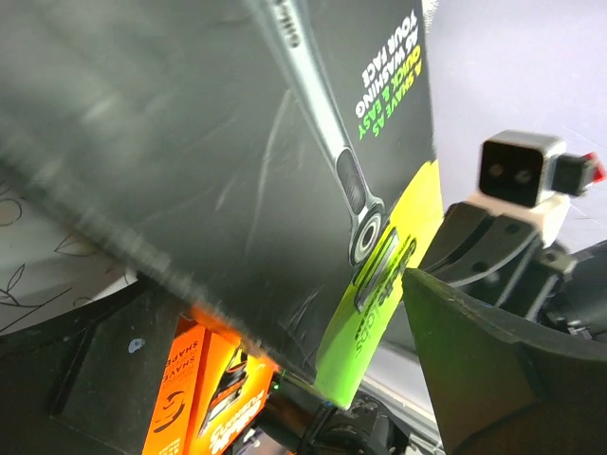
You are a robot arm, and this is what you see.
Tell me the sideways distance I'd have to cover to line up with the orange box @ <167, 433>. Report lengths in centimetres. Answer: left 6 centimetres
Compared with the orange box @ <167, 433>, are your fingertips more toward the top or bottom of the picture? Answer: top
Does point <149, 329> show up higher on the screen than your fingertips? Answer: no
